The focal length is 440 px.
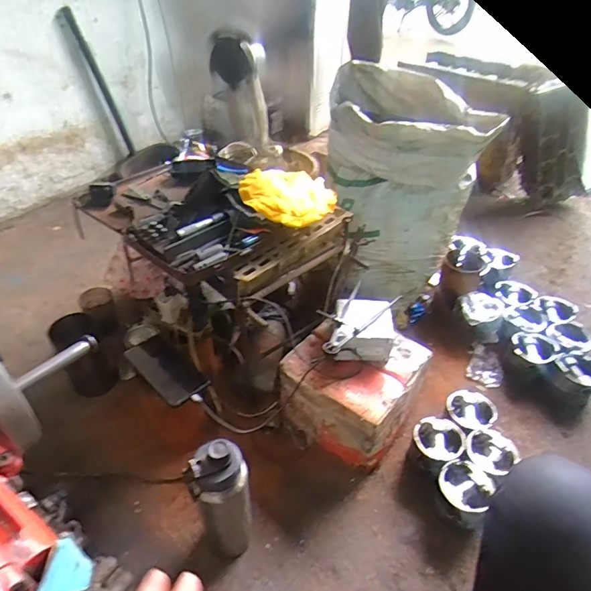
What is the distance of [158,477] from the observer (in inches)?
31.96

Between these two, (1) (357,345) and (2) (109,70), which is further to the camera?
(2) (109,70)

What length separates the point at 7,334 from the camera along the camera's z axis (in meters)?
1.106

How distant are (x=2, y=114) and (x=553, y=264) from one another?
5.833 ft

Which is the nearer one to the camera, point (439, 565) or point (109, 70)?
point (439, 565)

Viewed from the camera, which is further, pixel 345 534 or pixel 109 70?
pixel 109 70

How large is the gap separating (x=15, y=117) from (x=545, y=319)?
1.657m

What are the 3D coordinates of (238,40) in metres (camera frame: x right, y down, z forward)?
(-0.113, -0.507, 0.879)

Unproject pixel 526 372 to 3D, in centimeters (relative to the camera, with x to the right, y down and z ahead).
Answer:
(51.0, 17.1, 97.6)

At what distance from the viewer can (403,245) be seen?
3.616 feet

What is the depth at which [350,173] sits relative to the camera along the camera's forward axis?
1090mm

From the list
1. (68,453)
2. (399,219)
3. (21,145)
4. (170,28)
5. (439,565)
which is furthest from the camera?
(170,28)

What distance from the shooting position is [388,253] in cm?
111.9

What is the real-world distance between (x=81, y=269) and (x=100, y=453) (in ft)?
1.849

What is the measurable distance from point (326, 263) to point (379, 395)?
0.552m

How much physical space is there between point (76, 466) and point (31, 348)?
322mm

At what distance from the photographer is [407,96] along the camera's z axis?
112.5 centimetres

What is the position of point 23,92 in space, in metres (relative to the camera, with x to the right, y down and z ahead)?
(-0.866, -0.646, 1.409)

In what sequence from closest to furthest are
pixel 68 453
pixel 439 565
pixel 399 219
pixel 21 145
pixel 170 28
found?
pixel 439 565 < pixel 68 453 < pixel 399 219 < pixel 21 145 < pixel 170 28

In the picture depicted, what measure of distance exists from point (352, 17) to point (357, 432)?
2.325 meters

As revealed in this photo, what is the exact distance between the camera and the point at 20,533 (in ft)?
1.353

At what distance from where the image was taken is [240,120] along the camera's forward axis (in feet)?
3.424

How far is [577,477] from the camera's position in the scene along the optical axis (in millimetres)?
398
